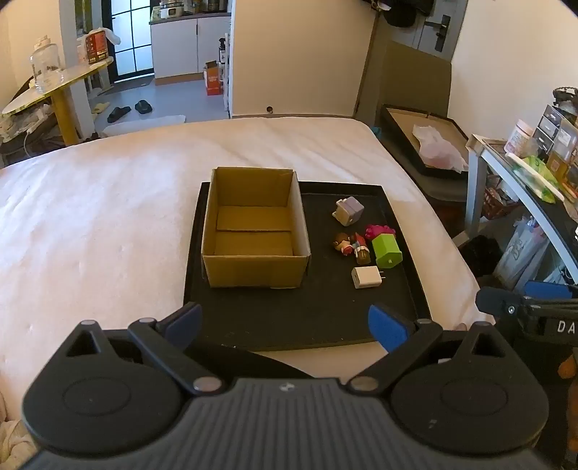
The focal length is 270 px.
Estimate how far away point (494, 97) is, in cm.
71.0
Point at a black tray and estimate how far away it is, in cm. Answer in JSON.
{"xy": [325, 318], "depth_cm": 41.9}
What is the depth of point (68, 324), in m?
0.34
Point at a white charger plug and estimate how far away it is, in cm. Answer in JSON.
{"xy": [367, 277], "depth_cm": 45.8}
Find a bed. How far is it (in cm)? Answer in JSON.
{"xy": [90, 217], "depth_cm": 50.7}
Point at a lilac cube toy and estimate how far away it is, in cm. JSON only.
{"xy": [348, 210], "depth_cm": 52.4}
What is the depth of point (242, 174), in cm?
48.4
